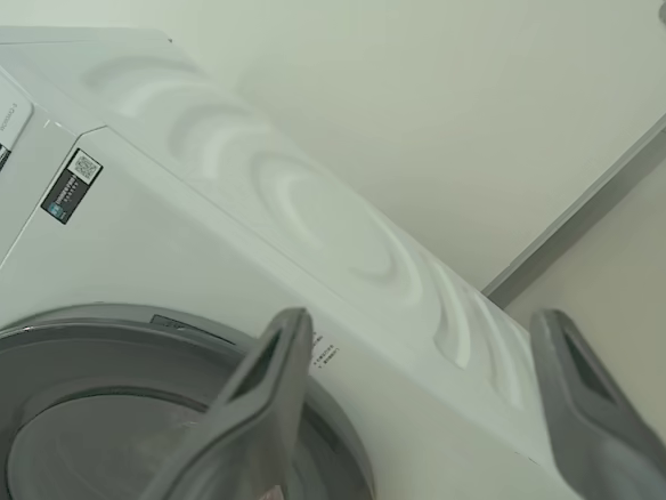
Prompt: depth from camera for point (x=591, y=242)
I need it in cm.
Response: 113.7 cm.

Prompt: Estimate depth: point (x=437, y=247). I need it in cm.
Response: 116.5 cm.

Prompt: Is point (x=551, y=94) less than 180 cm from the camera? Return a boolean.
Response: True

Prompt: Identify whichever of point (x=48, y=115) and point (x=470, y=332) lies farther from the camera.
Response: Point (x=470, y=332).

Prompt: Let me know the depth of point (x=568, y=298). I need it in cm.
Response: 106.5 cm.

